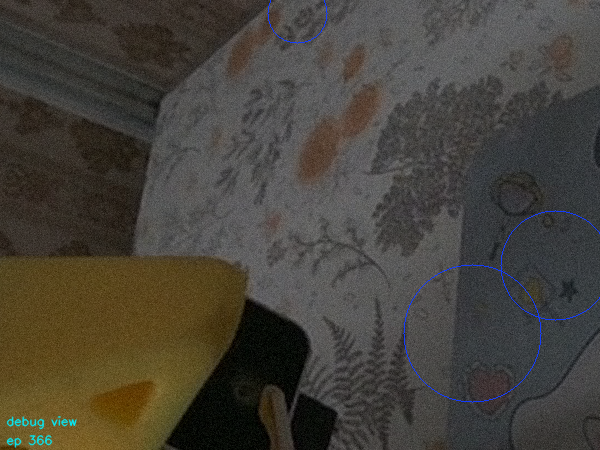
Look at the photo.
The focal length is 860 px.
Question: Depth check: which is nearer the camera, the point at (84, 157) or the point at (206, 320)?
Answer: That would be the point at (206, 320).

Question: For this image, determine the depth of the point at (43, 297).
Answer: 3.9 inches or so.

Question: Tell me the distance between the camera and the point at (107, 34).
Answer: It's about 30.9 inches away.

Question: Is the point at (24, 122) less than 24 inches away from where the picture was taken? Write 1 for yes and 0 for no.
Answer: 0

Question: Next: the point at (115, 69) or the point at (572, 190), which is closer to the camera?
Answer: The point at (572, 190), it seems.

